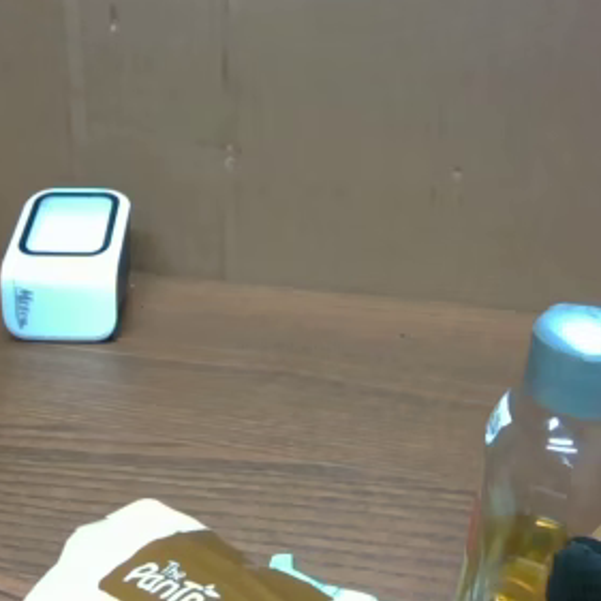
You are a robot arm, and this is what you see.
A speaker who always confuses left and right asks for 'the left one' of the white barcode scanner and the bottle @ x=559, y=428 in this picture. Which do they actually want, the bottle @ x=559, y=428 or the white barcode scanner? the bottle
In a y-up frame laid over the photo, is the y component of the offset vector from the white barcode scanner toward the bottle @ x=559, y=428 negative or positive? negative
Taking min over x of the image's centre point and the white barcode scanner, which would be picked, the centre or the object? the object
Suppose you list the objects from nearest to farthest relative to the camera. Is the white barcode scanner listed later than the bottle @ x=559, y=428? yes
